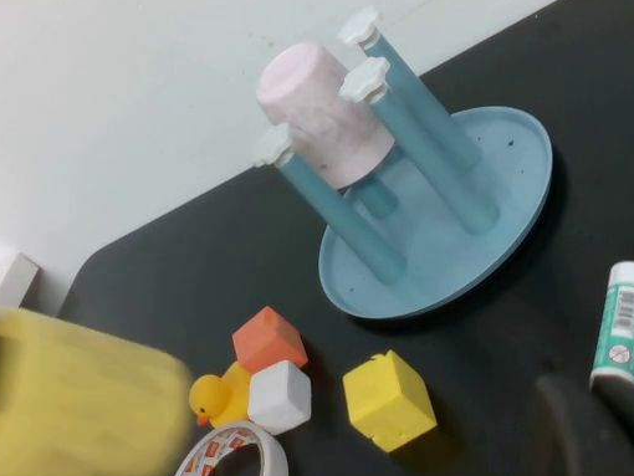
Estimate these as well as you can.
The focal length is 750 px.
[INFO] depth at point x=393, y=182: 22.9 inches
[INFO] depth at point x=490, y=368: 16.8 inches
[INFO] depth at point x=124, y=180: 34.4 inches
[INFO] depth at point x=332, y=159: 19.4 inches
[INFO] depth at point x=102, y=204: 35.7 inches
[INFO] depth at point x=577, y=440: 3.7 inches
